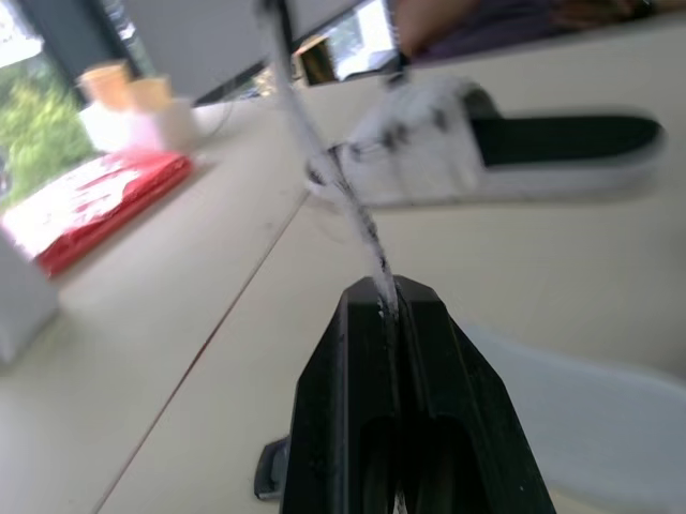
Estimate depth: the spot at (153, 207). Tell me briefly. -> Around 456 millimeters.
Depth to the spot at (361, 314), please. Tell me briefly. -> Depth: 74 millimeters.
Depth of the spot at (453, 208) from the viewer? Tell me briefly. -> The camera is 269 millimeters from the spot at (453, 208).
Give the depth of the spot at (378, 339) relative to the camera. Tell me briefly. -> 68 millimeters or so.
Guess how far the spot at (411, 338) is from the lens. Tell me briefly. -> That's 69 millimeters.
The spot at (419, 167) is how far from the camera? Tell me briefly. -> It's 273 millimeters away.
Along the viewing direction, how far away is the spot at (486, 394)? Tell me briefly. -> Depth: 63 millimeters.
